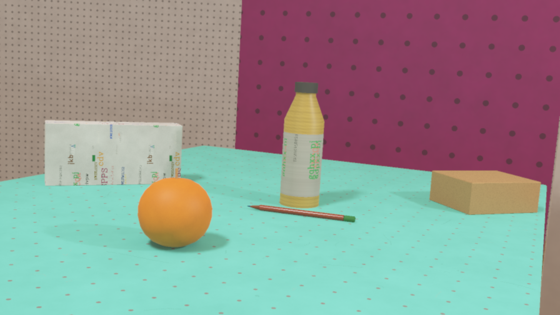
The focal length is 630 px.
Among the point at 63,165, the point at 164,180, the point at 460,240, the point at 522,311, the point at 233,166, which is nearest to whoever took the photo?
the point at 522,311

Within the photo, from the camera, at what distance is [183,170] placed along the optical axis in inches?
41.00

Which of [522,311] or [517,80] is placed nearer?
[522,311]

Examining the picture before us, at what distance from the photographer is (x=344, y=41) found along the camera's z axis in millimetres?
1406

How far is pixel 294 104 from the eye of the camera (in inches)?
31.90

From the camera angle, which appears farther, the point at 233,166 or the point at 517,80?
the point at 517,80

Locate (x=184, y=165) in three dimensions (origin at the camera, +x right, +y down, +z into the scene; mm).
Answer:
(-166, 15, 1092)

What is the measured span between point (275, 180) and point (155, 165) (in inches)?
7.68

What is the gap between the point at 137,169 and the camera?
0.901m

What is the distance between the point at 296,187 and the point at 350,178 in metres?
0.272

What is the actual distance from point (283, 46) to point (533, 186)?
75.5cm

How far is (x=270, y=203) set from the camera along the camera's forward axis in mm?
832

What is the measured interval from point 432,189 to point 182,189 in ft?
1.461

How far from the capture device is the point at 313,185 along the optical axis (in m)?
0.814

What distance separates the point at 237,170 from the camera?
1.072 m

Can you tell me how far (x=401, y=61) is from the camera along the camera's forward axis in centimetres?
136.1

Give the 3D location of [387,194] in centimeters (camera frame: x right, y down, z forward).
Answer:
(16.1, 5.5, 94.3)

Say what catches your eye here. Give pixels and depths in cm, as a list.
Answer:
- bottle (302,149): 80.2 cm
- box (110,152): 88.4 cm
- pen (304,213): 76.6 cm
